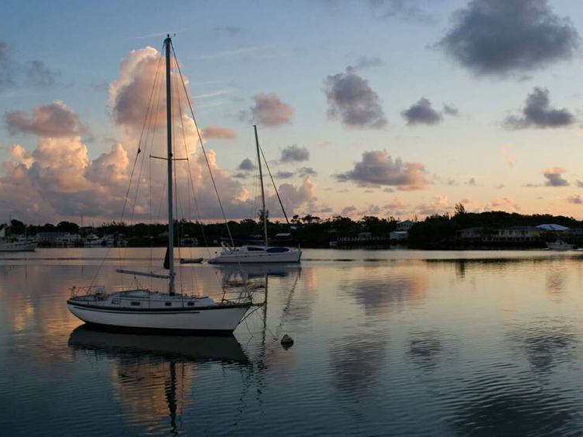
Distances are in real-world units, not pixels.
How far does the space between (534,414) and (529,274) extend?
177ft

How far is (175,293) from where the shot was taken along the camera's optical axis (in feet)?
101

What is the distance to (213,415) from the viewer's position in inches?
699

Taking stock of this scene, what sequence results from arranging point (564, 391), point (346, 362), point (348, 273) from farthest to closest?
point (348, 273)
point (346, 362)
point (564, 391)

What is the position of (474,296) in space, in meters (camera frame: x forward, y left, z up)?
(45.85, -14.81, -6.30)

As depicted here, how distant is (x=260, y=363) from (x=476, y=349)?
10042 millimetres

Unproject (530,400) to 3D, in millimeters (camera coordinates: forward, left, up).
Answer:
(18473, -7801, -5956)

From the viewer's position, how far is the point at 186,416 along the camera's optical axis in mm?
17559

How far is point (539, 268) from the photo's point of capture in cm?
7796

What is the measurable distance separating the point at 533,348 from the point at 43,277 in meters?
58.8

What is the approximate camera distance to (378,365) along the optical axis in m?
23.1

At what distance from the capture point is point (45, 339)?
96.7ft

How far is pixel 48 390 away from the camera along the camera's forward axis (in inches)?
793

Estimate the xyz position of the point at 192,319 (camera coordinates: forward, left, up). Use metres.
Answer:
(28.59, 5.01, -5.12)

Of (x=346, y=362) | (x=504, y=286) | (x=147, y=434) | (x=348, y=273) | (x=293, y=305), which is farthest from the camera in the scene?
(x=348, y=273)

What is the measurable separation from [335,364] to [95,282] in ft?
146

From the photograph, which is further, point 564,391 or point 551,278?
point 551,278

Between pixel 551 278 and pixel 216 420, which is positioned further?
pixel 551 278

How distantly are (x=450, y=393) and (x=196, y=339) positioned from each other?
45.2 ft

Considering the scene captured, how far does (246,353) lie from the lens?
25.6m

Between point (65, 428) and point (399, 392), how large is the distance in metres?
10.7

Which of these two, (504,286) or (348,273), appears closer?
(504,286)

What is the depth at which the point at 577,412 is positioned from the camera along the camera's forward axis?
57.5ft
